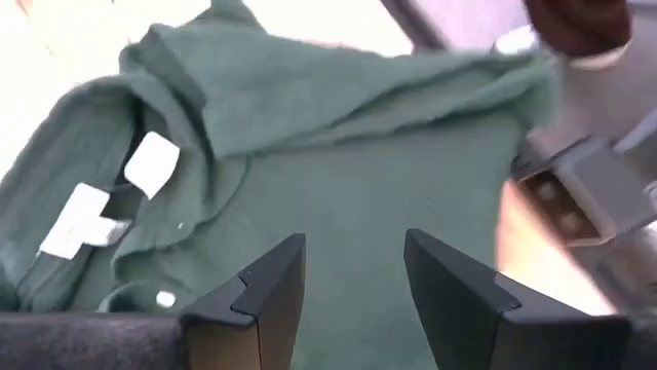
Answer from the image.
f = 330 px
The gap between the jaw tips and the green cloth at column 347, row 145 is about 11.5 cm.
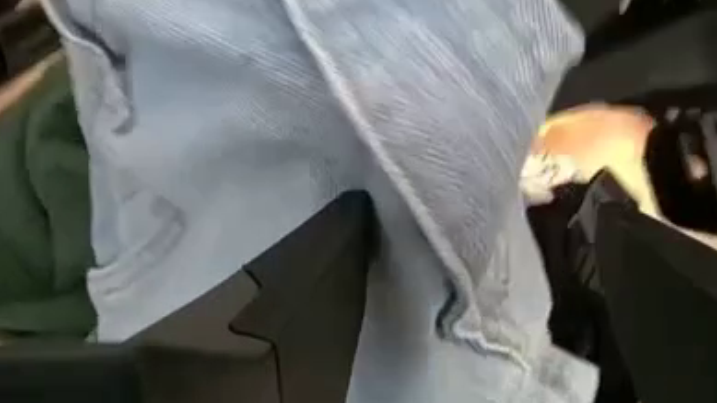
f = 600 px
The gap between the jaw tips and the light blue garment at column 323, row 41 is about 4.4 cm.
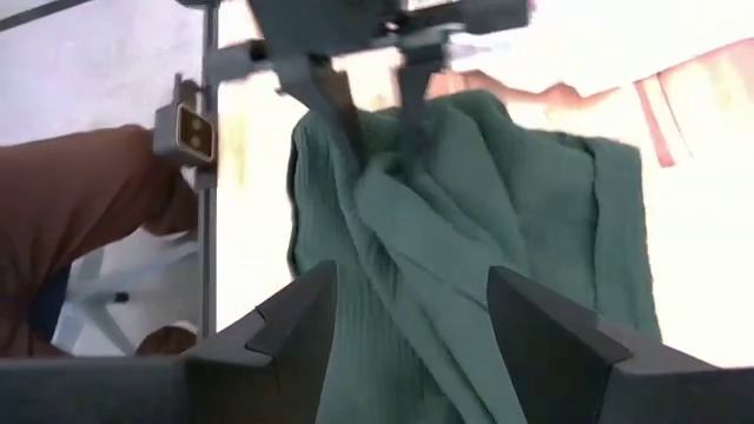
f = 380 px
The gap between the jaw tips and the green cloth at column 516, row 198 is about 16.6 cm.
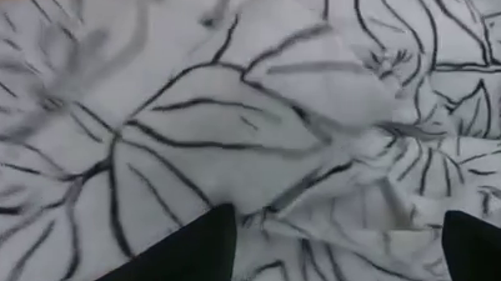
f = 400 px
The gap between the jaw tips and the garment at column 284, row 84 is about 4.1 cm.
